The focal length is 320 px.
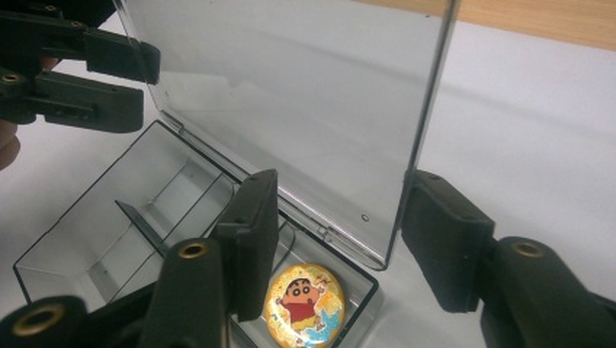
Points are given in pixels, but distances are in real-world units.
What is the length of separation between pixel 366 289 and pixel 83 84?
168mm

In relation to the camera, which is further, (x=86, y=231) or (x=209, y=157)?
(x=86, y=231)

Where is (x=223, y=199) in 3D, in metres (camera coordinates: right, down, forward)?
(-0.059, 0.018, 0.219)

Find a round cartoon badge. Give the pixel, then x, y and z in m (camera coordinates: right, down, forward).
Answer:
(304, 305), at (-0.002, 0.067, 0.161)

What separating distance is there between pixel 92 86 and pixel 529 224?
8.76 inches

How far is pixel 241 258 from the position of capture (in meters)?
0.072

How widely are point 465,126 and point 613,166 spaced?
7.2 cm

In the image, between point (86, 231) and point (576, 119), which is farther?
point (86, 231)

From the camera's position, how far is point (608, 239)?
146mm

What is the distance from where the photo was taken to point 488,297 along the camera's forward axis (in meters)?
0.066

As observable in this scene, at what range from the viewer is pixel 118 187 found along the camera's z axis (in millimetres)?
213

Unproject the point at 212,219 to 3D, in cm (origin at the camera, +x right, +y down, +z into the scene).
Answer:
(-6.4, 3.1, 21.3)

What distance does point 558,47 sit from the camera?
200 millimetres

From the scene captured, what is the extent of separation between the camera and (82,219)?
20.4cm

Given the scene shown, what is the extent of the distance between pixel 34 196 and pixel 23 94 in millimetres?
206

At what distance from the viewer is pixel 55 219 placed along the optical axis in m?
0.265

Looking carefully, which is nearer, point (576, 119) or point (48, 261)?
point (576, 119)

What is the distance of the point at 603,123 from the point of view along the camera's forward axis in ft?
0.559
